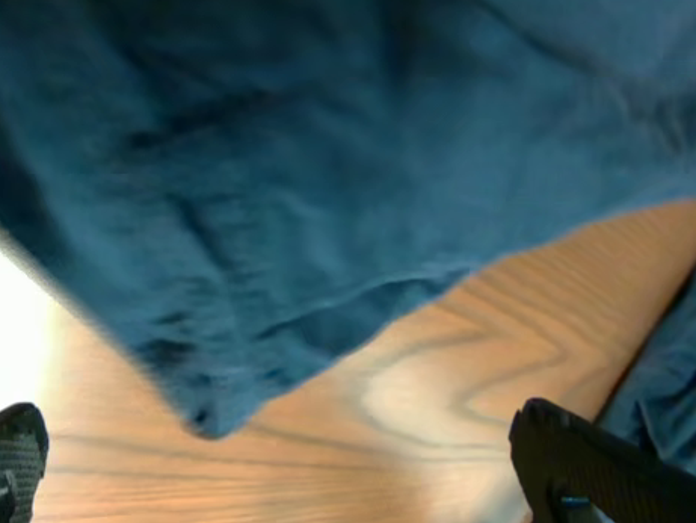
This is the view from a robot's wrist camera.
To bring the fingertips to the shorts at pixel (248,238), the gripper must move 0.9 cm to the left, 0.9 cm up and 6.9 cm forward.
